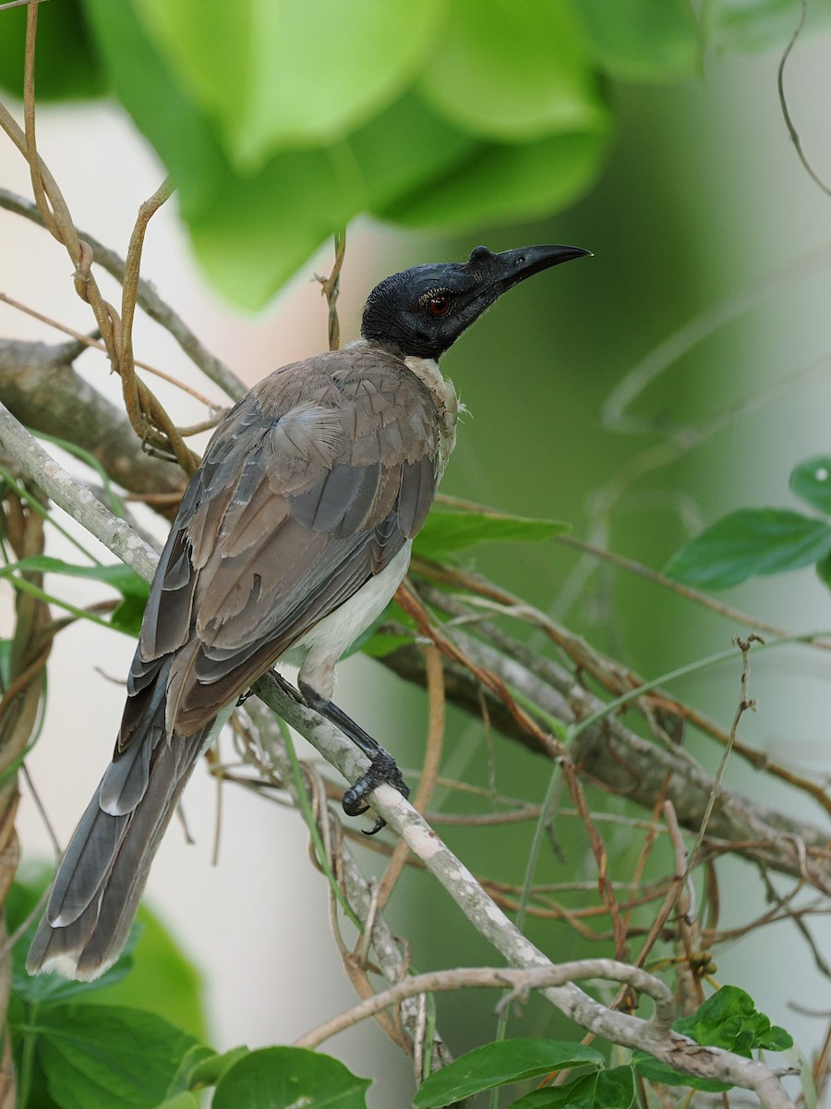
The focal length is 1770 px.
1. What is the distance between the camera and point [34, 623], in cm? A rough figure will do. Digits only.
58
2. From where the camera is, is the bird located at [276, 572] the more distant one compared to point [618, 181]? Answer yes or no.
No.
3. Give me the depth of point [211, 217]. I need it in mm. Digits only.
568
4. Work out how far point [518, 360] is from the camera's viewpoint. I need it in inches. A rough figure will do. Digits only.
33
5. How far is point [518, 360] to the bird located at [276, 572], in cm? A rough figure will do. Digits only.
30
